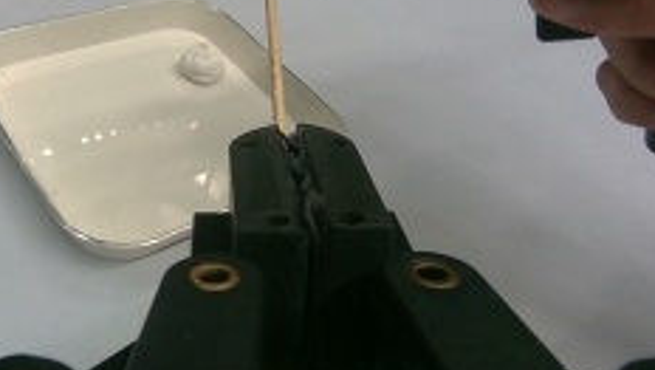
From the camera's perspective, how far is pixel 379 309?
76mm

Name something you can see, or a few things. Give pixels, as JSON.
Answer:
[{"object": "thin wooden skewer", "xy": [275, 32]}]

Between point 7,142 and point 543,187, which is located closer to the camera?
point 7,142

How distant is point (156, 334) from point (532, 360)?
0.036 meters

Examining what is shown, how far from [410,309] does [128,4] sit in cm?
34.9

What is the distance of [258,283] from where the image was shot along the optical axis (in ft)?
0.233

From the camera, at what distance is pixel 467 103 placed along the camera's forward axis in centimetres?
39.4

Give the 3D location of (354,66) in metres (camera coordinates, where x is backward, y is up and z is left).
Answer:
(-0.387, 0.074, -0.015)

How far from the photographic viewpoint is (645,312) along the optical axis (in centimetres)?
31.3

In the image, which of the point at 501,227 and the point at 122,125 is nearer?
the point at 122,125

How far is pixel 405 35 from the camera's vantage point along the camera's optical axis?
43.0 centimetres

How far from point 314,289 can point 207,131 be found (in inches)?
9.18

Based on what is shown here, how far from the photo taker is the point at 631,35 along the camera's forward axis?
185 mm

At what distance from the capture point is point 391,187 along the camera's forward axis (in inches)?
12.56

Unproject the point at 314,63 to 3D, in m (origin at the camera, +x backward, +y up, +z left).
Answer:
(-0.376, 0.074, 0.009)

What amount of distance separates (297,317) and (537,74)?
1.314ft

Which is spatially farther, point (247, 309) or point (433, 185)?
point (433, 185)

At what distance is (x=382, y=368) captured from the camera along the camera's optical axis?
3.17 inches
